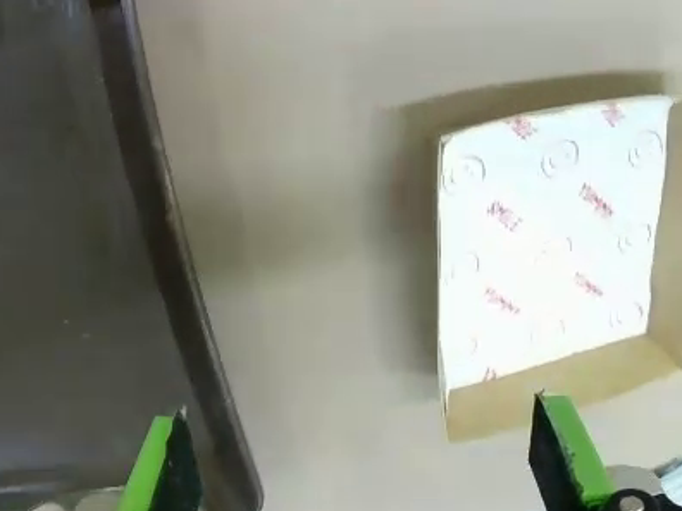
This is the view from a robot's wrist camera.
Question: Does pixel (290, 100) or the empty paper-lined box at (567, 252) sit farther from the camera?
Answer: The farther one is the empty paper-lined box at (567, 252).

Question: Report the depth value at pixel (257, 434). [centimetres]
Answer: Its depth is about 28.3 centimetres.

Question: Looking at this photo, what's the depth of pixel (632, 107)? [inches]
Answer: 9.2 inches from the camera.

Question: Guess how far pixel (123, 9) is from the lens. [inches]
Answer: 7.2 inches from the camera.

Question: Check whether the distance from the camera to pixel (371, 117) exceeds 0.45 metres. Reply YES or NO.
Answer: NO

